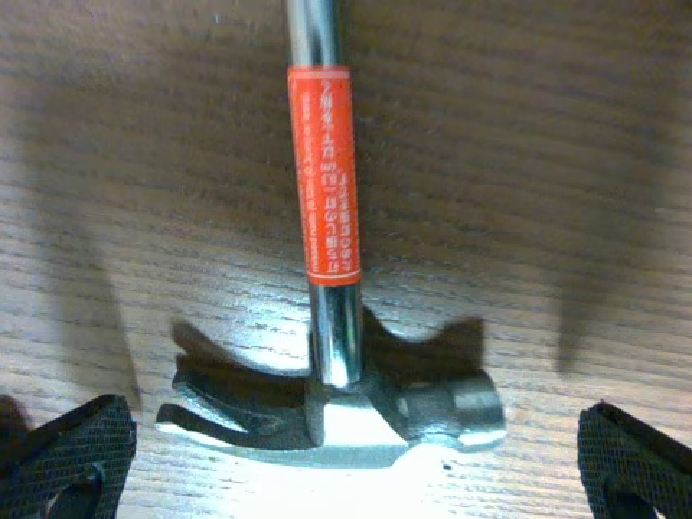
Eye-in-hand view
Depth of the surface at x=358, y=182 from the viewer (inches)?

approx. 3.5 inches

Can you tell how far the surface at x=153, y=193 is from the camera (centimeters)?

approx. 8.7 centimeters

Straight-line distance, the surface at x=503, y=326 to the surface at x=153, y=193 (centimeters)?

approx. 7.6 centimeters

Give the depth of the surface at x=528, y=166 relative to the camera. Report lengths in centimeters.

approx. 8.9 centimeters

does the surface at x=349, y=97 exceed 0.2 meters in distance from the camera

nope

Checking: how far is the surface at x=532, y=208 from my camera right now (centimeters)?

approx. 9.2 centimeters

